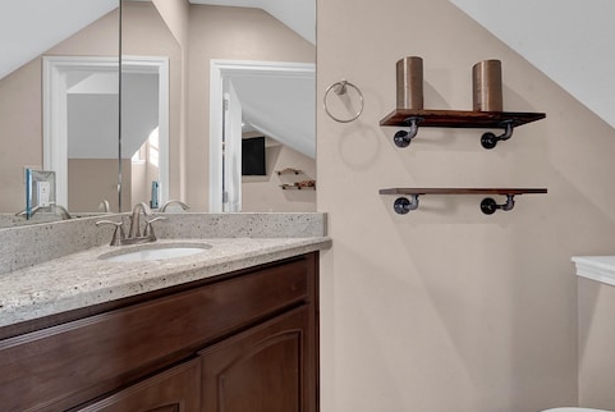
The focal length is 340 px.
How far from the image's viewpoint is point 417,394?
60.5 inches

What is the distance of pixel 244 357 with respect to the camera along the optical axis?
1.09 metres

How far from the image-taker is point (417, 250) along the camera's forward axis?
1.51 meters

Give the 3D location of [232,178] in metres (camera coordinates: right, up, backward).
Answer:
(-0.33, 0.12, -1.48)

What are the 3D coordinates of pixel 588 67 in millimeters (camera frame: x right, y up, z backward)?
(1157, 574, -1382)

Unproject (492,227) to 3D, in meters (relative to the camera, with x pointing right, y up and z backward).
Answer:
(0.83, -0.09, -1.54)

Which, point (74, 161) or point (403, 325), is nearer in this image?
point (74, 161)

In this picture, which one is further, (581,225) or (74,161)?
(581,225)

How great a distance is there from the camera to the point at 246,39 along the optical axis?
1459mm

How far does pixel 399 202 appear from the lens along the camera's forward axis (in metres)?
1.48

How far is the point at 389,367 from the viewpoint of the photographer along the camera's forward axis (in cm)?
152

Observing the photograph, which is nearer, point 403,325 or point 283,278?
point 283,278

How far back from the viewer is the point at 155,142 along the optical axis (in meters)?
1.45

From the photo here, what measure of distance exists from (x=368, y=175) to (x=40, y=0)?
1.29m

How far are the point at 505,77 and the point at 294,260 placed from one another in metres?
1.25

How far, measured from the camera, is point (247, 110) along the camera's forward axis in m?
1.47

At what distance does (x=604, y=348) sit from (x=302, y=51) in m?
1.81

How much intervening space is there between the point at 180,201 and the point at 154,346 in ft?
2.46

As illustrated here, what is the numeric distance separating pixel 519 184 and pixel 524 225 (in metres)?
0.19

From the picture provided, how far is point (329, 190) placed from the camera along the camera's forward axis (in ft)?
4.86

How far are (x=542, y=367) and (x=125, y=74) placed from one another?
224cm
